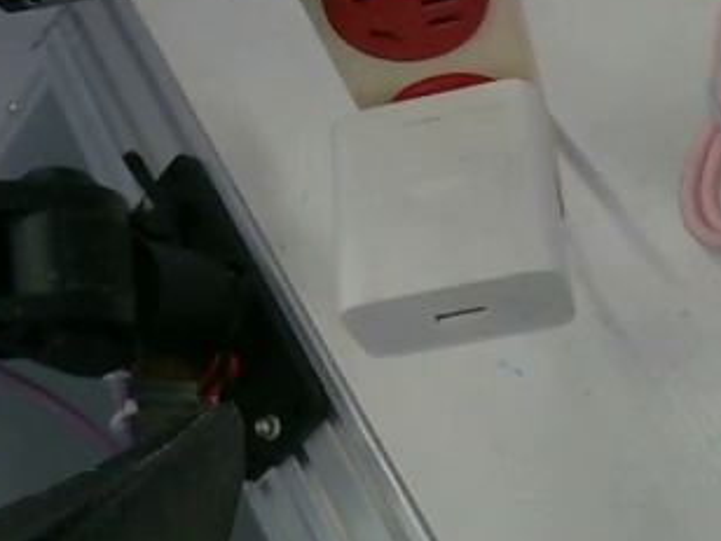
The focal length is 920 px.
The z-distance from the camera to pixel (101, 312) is 43.4cm.
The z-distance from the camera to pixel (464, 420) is 43.6cm.
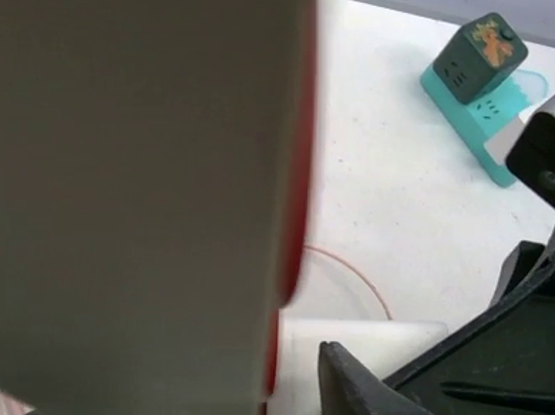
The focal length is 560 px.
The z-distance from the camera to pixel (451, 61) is 55.6cm.
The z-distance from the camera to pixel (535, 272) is 16.1cm.
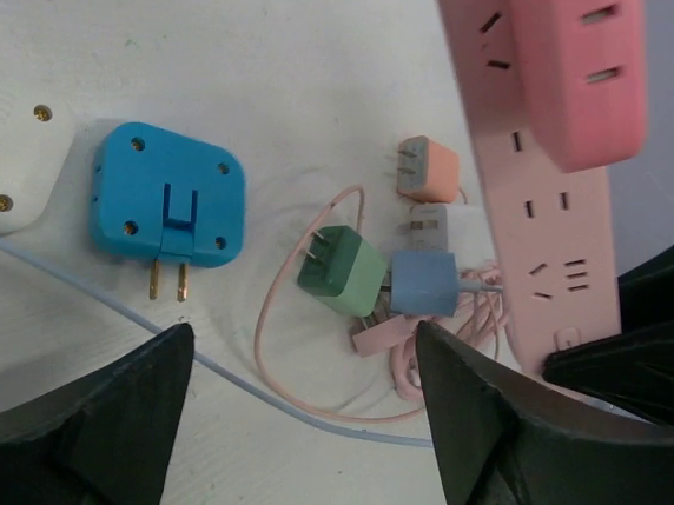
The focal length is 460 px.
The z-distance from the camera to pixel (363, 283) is 27.2cm.
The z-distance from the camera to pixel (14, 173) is 15.7cm.
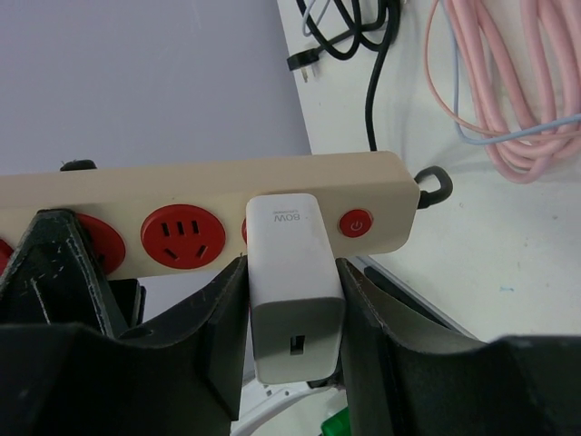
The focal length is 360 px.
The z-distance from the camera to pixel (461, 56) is 25.7cm.
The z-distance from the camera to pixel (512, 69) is 22.3cm.
